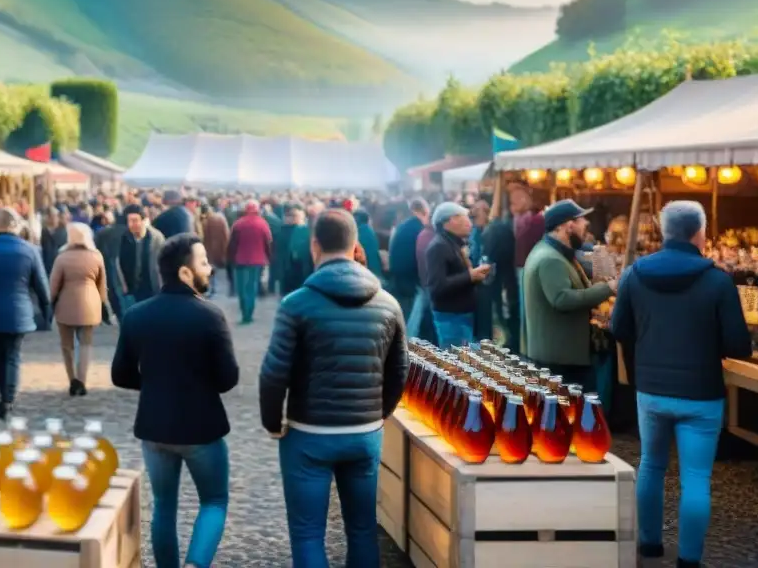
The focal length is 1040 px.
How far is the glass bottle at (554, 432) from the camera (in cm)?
377.9
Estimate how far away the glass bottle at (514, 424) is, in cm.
376.2
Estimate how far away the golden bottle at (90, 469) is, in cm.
328.3
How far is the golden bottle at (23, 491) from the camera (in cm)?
304.3
